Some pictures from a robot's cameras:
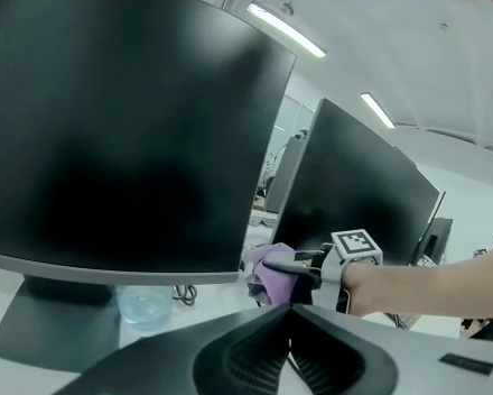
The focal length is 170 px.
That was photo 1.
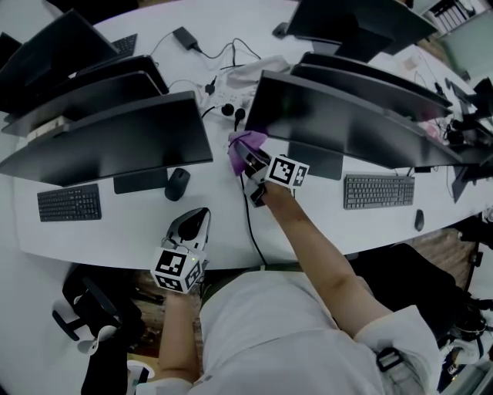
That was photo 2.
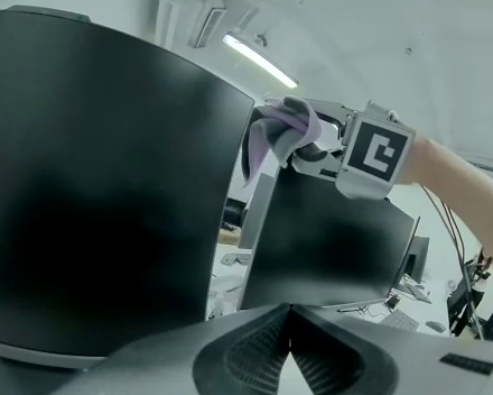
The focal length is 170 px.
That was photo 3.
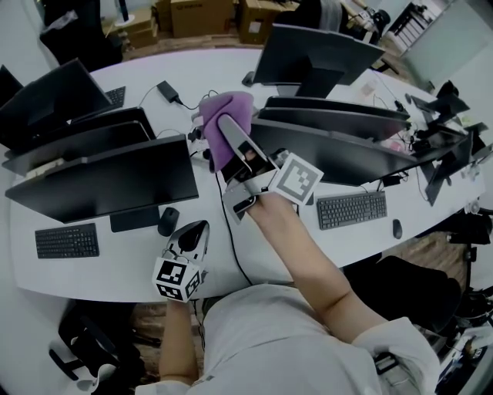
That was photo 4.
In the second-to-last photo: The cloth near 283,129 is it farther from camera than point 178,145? Yep
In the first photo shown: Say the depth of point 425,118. Maybe 2426 millimeters.
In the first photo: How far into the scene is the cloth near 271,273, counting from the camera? That's 258 millimeters.
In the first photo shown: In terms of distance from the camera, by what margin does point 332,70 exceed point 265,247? That's about 2460 millimeters.
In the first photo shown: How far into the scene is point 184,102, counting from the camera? Roughly 166 millimeters from the viewpoint.
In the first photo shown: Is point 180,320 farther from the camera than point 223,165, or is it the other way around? Farther: point 180,320
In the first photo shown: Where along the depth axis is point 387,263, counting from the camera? 381 millimeters or so.
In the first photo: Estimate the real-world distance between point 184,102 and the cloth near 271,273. 259 millimeters or so.
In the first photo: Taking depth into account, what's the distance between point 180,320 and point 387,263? Straight line: 570 millimeters.
